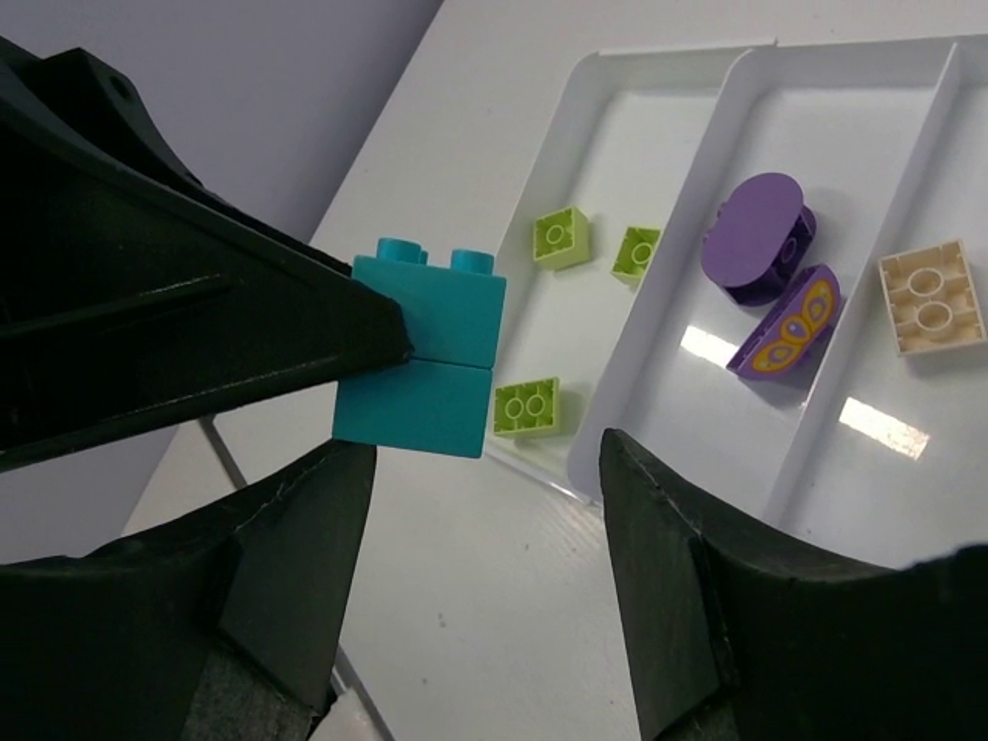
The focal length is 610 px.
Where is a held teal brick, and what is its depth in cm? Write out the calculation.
Location: (425, 369)
Opposite edges: (338, 395), (487, 415)
Size in pixels = √((487 - 338)² + (415 - 395)²) = 150 px
Real size ≈ 3.1 cm
Distance from the camera = focal length × real size / size in pixels = 610 × 3.1 / 150 = 12.6 cm
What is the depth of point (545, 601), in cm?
36.1
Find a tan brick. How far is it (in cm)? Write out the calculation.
Location: (931, 297)
Opposite edges: (920, 250), (944, 349)
Size in pixels = √((944 - 920)² + (349 - 250)²) = 102 px
Real size ≈ 4.4 cm
Distance from the camera = focal length × real size / size in pixels = 610 × 4.4 / 102 = 26.3 cm
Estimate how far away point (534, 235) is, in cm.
40.8
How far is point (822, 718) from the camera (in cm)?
5.3
